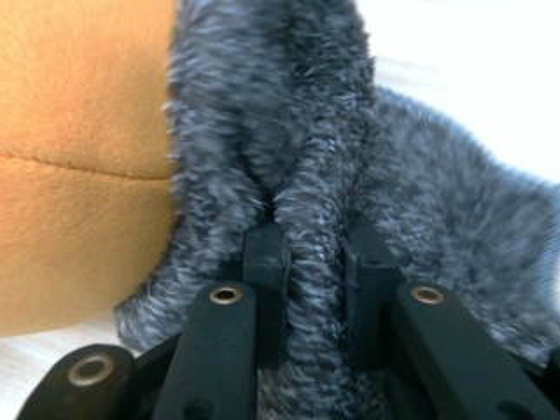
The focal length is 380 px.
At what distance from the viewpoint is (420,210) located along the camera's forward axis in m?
0.116

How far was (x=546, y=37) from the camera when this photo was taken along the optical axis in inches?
6.14

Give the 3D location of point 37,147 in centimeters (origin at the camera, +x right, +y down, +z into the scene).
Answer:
(-6.1, -1.6, 9.4)

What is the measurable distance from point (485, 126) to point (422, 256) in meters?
0.067

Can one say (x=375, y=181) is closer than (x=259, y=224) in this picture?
No

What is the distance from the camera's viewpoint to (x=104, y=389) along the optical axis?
0.051 meters

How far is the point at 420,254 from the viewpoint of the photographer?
11.3 centimetres

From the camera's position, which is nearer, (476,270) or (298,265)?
(298,265)

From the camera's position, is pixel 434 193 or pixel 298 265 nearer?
pixel 298 265

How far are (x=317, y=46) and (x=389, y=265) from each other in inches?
2.08

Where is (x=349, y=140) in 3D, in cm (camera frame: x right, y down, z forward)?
(1.6, -1.6, 8.8)

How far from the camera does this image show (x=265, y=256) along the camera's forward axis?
0.074 metres

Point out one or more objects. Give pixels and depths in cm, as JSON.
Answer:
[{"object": "grey fur", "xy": [321, 202], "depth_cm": 8.3}]

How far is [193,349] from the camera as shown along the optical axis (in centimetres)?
5.5

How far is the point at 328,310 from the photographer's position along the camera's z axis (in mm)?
77

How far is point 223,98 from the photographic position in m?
0.082

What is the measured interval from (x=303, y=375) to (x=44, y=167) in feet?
0.263

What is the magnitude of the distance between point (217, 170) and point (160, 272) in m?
0.032
